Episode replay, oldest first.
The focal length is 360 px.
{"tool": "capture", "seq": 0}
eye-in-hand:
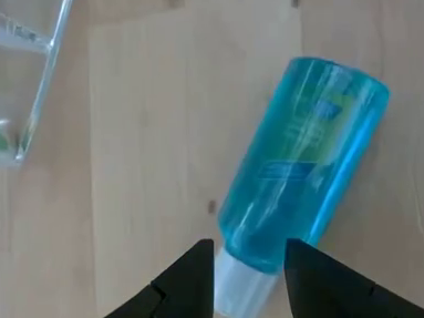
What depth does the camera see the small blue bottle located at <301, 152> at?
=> 4.4 inches
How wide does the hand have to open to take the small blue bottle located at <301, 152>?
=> 1.4 inches
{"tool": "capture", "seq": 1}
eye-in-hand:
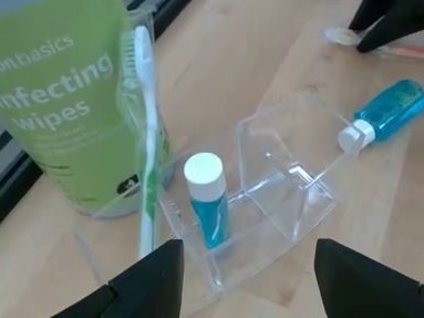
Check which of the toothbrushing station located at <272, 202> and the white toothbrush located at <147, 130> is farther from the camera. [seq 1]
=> The toothbrushing station
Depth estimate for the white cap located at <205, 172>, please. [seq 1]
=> 7.8 inches
